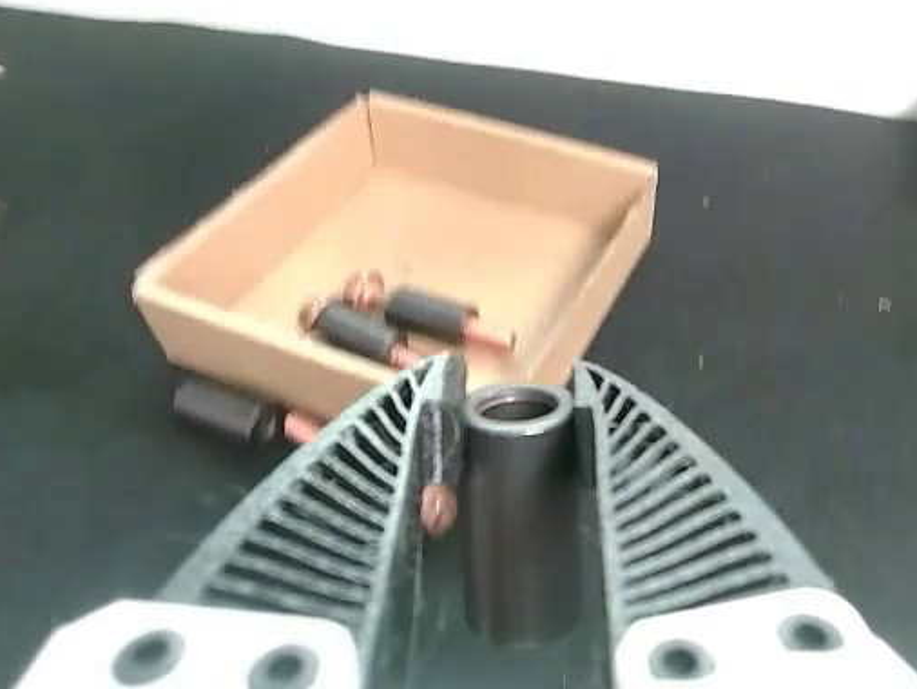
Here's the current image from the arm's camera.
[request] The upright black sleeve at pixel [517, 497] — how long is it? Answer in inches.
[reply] approx. 1.6 in
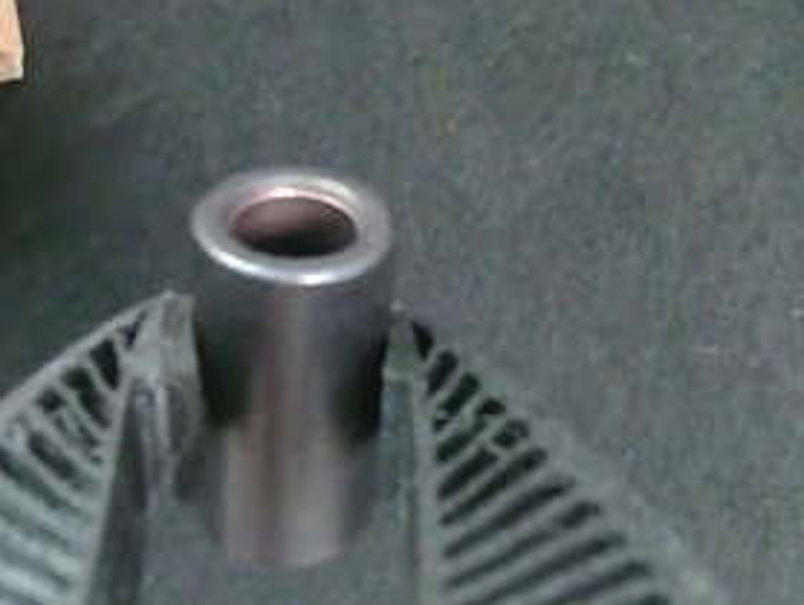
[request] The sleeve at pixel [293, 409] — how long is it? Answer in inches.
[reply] approx. 1.6 in
